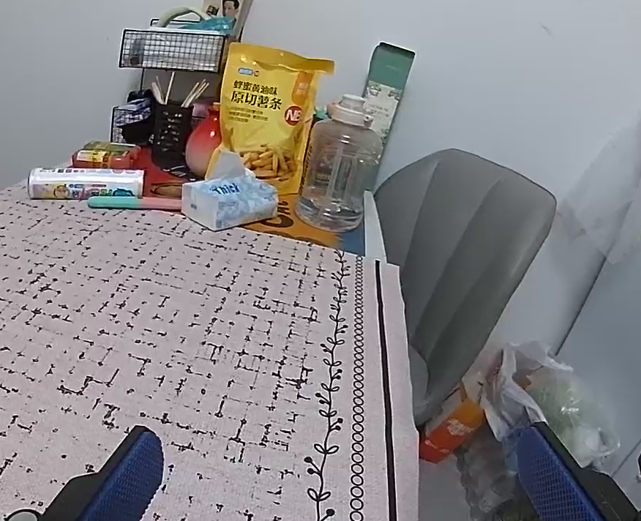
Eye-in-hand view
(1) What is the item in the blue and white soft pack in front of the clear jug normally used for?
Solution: It holds tissues, which are normally used for wiping hands, faces or small spills.
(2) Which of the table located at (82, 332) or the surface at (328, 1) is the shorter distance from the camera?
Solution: table located at (82, 332)
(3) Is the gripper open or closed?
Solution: The gripper is open, with its two blue pads far apart.
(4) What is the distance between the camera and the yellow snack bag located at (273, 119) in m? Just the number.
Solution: 0.812
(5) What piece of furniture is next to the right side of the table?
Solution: A grey chair is next to the right side of the table.
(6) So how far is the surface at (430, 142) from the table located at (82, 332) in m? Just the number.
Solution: 0.938
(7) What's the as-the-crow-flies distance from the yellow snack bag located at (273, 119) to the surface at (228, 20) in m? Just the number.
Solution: 0.332
